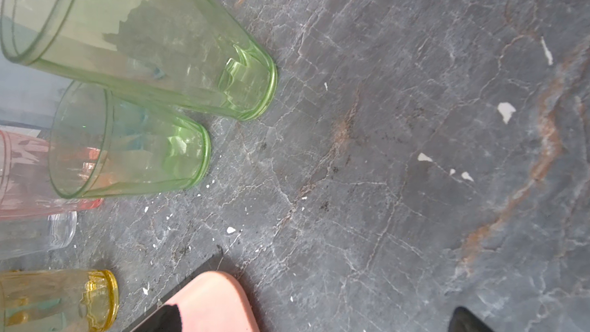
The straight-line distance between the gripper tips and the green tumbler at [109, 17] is 0.142m.
